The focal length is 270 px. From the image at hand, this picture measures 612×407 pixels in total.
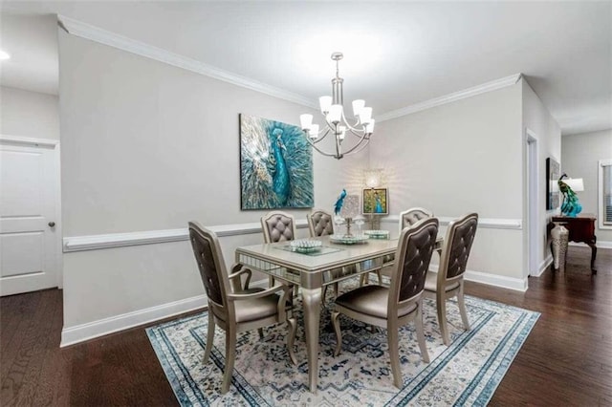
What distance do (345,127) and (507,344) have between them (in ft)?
8.32

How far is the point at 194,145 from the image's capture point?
9.78 feet

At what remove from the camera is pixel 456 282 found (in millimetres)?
2285

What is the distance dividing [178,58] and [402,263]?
116 inches

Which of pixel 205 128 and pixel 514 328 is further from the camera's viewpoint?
pixel 205 128

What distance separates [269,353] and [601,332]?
9.31 feet

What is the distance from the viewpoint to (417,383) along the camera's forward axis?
5.59ft

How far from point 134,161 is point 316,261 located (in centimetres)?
205

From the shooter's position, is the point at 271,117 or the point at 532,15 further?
the point at 271,117

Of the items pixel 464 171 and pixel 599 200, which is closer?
pixel 464 171

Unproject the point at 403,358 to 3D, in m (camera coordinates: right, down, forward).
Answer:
(0.71, 1.14, 1.98)

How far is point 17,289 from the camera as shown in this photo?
3.46 m

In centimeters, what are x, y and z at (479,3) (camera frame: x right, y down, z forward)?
(134, -154, 208)

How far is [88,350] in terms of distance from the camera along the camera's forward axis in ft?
7.05

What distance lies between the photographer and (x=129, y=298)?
8.36 feet

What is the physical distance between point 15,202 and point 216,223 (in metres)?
2.72

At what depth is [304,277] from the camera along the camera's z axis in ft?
5.49

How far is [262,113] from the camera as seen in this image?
3.56 m

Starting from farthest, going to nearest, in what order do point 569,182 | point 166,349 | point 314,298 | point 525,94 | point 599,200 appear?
point 599,200 > point 569,182 > point 525,94 > point 166,349 > point 314,298

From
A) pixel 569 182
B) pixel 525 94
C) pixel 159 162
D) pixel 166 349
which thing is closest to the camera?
pixel 166 349

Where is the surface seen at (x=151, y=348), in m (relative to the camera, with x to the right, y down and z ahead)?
(-1.24, 1.16, 2.16)

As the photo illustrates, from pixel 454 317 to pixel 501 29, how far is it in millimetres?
2700

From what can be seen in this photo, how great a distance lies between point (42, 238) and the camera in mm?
3648
